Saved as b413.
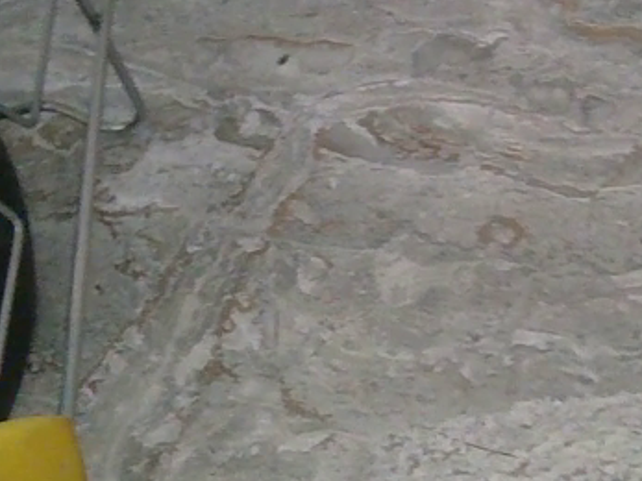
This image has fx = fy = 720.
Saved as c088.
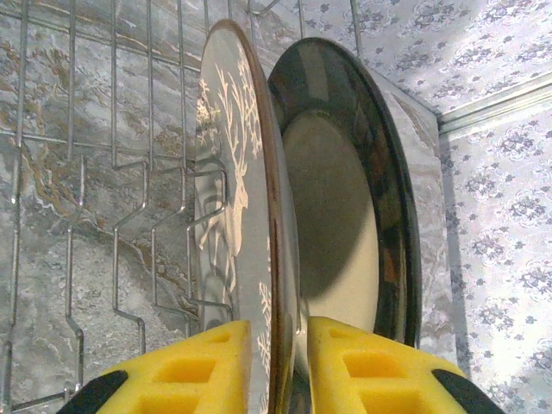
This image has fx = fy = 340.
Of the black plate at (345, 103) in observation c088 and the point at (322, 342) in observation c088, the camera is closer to the point at (322, 342) in observation c088.
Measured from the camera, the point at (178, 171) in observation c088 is 0.279 meters away.
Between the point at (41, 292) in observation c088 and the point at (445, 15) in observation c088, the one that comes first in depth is the point at (41, 292) in observation c088.
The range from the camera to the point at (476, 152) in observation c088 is 0.628 meters.
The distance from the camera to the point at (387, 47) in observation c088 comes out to 0.493 meters.
